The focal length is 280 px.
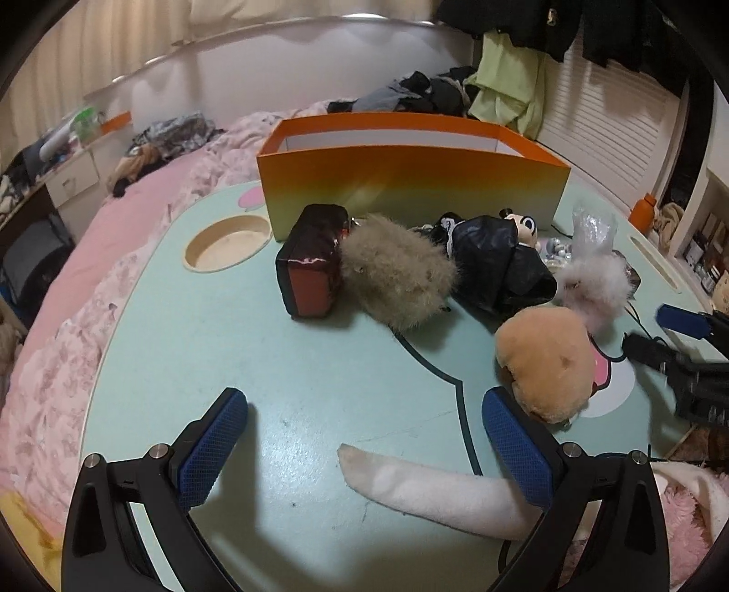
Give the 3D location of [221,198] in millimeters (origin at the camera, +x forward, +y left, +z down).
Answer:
(254, 151, -118)

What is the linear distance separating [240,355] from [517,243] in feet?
0.486

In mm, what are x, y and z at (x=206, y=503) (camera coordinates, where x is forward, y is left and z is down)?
(82, 65, 81)

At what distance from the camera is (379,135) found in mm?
249

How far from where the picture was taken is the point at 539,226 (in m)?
0.211

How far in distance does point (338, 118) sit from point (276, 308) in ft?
0.677

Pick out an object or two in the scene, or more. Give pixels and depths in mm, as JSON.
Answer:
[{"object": "orange box", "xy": [410, 182], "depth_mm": 172}]

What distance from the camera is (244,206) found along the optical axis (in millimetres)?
236

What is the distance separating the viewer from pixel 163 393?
11.5 centimetres

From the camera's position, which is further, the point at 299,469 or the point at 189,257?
the point at 189,257

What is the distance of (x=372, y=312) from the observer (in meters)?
0.138

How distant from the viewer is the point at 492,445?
0.326 feet

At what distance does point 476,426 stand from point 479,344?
0.144ft

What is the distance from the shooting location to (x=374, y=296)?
126 millimetres

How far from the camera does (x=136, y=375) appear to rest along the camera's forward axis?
0.120 meters

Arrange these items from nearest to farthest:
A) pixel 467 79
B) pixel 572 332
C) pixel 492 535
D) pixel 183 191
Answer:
pixel 492 535 → pixel 572 332 → pixel 183 191 → pixel 467 79

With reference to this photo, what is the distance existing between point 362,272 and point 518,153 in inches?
9.47
